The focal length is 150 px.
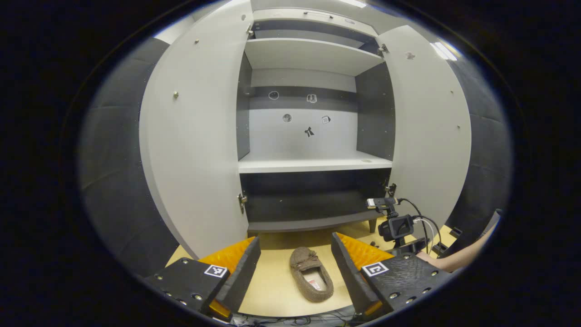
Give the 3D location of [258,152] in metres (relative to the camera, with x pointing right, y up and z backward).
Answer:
(-0.128, 0.057, -0.559)

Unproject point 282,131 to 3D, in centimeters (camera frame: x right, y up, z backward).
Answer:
(-3.6, 14.6, -54.6)

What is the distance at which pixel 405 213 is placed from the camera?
30.2 cm

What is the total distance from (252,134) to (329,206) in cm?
42.3

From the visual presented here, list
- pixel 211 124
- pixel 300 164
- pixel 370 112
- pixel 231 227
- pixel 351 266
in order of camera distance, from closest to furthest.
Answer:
pixel 351 266 → pixel 211 124 → pixel 231 227 → pixel 300 164 → pixel 370 112

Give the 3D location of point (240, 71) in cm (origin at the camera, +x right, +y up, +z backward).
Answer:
(-15.2, 31.8, -32.8)

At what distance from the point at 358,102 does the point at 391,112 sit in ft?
0.68

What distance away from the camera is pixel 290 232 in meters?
0.50

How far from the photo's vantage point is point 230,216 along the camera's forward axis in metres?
0.26

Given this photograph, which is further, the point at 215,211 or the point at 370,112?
the point at 370,112

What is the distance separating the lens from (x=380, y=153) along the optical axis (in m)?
0.43

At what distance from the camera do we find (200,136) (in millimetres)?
156

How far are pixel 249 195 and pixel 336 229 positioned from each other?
1.279 feet

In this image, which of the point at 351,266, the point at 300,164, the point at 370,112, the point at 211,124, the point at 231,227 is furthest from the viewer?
the point at 370,112

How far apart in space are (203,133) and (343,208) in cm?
48.7

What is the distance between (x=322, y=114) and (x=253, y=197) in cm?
47.4

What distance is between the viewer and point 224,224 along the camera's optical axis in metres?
0.22

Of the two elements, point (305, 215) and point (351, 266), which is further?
point (305, 215)

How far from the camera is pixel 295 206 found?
1.651 ft

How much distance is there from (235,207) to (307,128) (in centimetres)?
41.3

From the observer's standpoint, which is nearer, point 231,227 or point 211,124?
point 211,124

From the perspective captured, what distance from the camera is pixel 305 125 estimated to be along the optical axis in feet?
1.79

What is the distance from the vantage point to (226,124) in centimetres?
24.6
